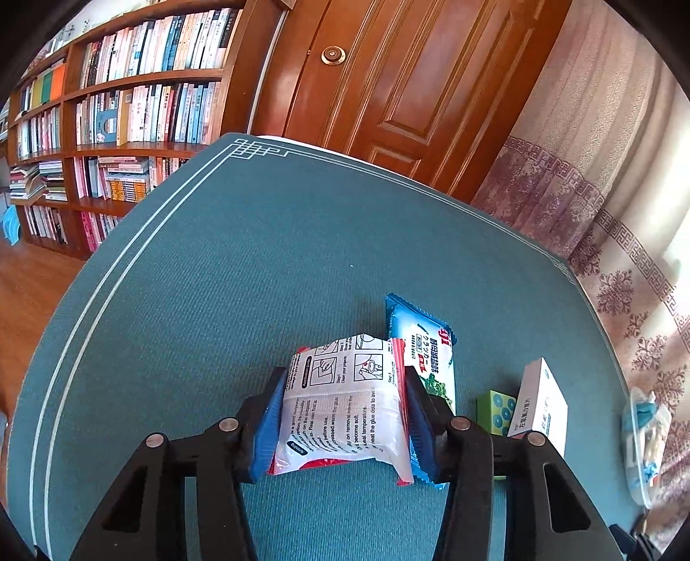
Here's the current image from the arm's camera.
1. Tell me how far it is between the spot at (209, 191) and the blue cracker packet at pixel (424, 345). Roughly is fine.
~23 centimeters
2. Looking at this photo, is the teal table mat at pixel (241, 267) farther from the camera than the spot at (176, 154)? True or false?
False
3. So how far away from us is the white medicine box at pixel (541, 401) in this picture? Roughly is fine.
~14 centimeters
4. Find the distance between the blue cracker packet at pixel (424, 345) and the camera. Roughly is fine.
~15 centimeters
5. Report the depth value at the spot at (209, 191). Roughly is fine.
~22 centimeters
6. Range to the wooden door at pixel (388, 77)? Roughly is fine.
~60 centimeters
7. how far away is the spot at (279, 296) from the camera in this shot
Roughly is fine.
~17 centimeters
